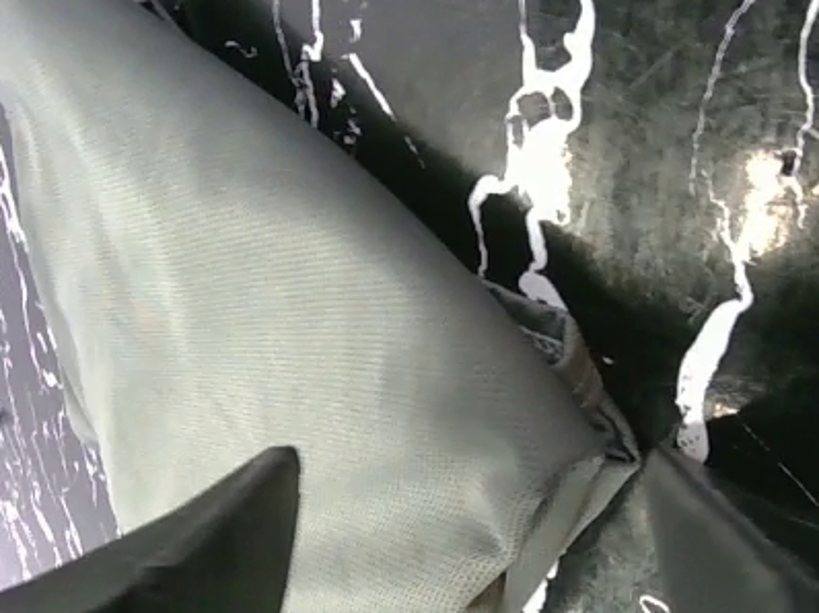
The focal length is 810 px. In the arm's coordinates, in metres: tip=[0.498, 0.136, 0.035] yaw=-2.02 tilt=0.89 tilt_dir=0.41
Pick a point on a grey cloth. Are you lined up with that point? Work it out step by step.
Grey cloth: pixel (247, 299)
Spot straight below the gripper: (472, 463)
Error right in the image ≈ -0.071 m
Error up in the image ≈ 0.019 m
Image right, in the arm's axes = (cos(yaw), sin(yaw)) = (cos(-2.02), sin(-2.02)) = (-0.434, -0.901)
Image up, in the arm's axes = (-sin(yaw), cos(yaw)) = (0.901, -0.434)
Move = error right × image right + error up × image up = -0.071 × (-0.434, -0.901) + 0.019 × (0.901, -0.434) = (0.048, 0.056) m
Target = tip + move = (0.498, 0.136) + (0.048, 0.056) = (0.546, 0.192) m
Distance to move = √(0.048² + 0.056²) = 0.074 m
Lined up (within 0.02 m)? 0.074 ≥ 0.02, so no
